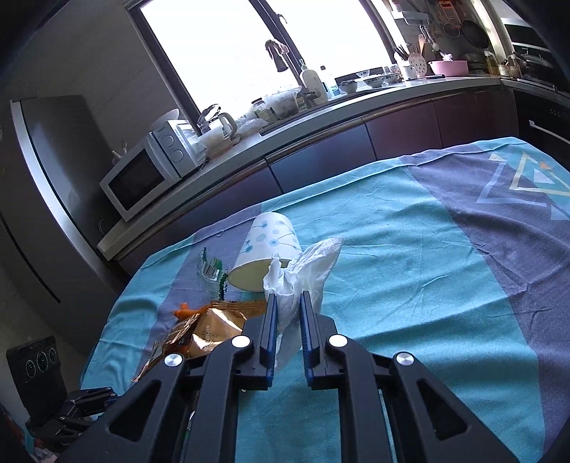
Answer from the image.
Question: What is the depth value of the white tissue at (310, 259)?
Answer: around 14.0 cm

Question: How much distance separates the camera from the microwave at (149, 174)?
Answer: around 74.0 cm

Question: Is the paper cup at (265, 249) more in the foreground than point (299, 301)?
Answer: no

